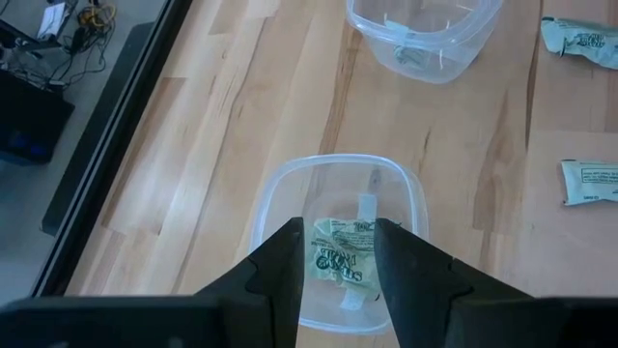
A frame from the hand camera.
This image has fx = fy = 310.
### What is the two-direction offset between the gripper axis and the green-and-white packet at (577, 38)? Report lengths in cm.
13.9cm to the right / 6.9cm up.

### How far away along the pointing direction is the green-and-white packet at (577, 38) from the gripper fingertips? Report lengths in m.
About 0.094m.

